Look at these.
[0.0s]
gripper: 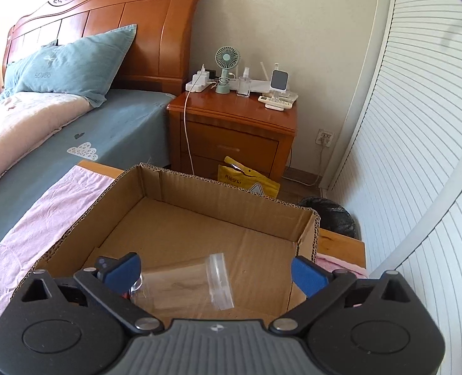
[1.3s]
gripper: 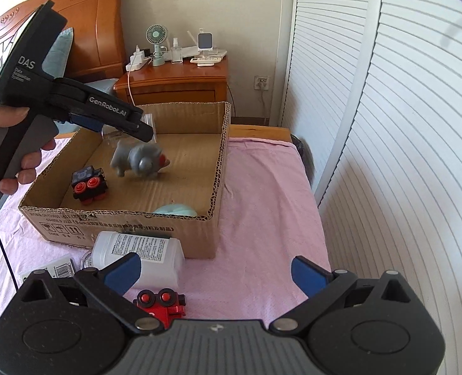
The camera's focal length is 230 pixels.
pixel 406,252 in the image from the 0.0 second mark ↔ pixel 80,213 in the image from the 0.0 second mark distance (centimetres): 66
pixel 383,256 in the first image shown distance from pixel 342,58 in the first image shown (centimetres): 87
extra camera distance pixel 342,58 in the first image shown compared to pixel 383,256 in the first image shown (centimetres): 33
